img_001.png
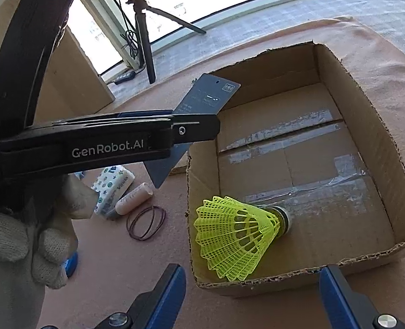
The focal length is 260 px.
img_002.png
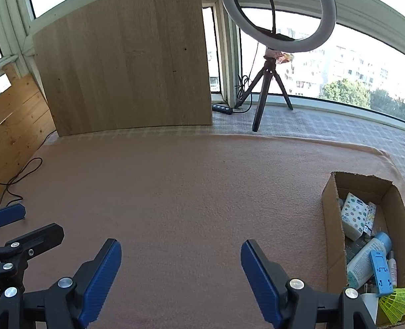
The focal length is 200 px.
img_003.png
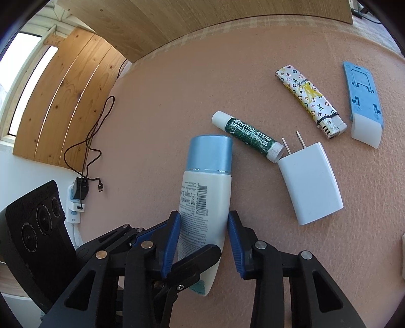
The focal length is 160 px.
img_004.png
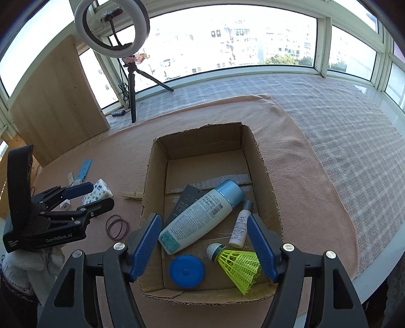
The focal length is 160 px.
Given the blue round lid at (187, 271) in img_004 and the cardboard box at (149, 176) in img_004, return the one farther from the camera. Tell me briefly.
The cardboard box is more distant.
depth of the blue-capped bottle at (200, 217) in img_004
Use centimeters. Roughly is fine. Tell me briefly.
It's about 21 cm away.
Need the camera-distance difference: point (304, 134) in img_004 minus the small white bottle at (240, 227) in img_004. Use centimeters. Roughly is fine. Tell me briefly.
Roughly 10 cm.
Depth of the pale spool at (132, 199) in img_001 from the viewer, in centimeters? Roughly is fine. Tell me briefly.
32 cm.
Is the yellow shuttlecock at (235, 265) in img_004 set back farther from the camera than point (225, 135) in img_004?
No
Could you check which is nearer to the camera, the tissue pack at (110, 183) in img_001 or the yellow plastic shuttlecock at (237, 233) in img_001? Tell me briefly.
That's the yellow plastic shuttlecock.
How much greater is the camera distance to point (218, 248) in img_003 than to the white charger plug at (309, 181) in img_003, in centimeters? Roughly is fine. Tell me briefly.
Approximately 2 cm.
